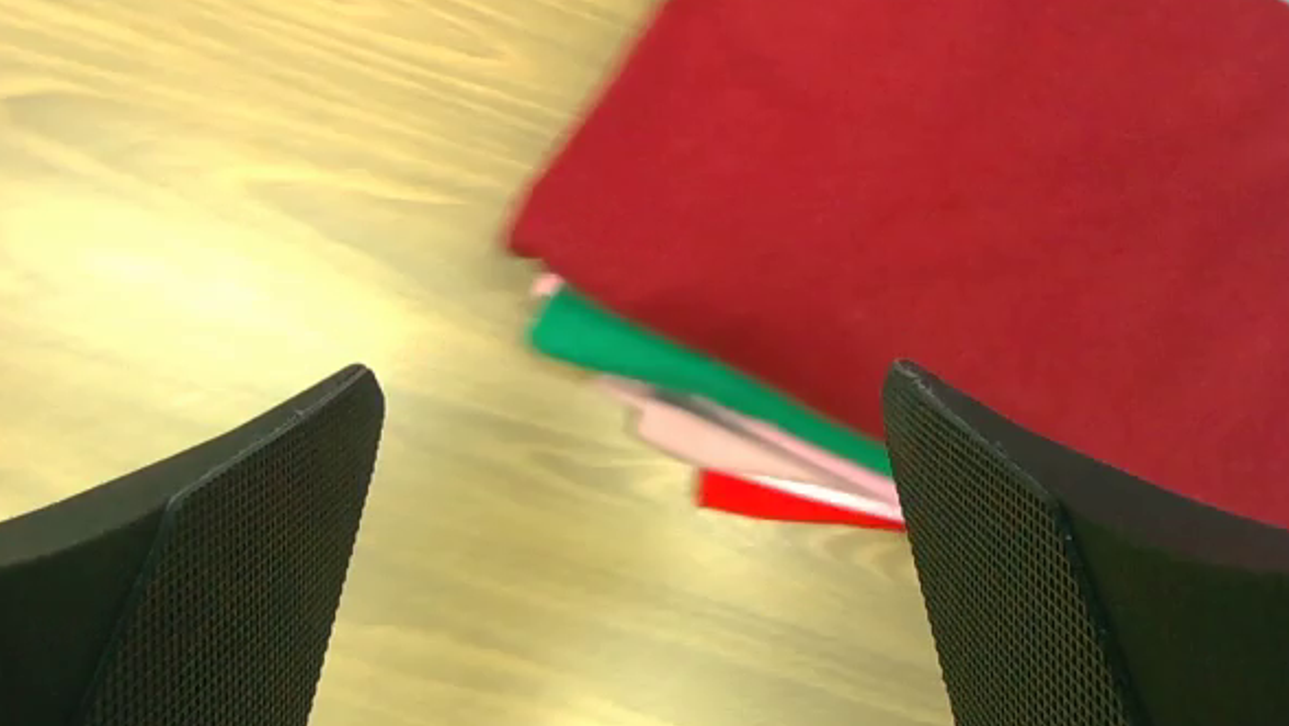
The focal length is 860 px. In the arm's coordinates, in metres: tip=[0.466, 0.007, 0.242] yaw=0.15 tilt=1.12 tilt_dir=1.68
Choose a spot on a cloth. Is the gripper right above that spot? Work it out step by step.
Cloth: at (965, 139)
Going straight down, the gripper lands at: (597, 445)
Error right in the picture ~ 0.116 m
Error up in the picture ~ 0.092 m
Picture right, in the arm's axes = (cos(yaw), sin(yaw)) = (cos(0.15), sin(0.15)) = (0.989, 0.149)
Picture up, in the arm's axes = (-sin(yaw), cos(yaw)) = (-0.149, 0.989)
Move = error right * picture right + error up * picture up = 0.116 * (0.989, 0.149) + 0.092 * (-0.149, 0.989) = (0.101, 0.108) m
New position = tip + move = (0.466, 0.007) + (0.101, 0.108) = (0.567, 0.115) m
Length of the move = sqrt(0.101**2 + 0.108**2) = 0.148 m
Lined up (within 0.02 m)? 0.148 >= 0.02, so no
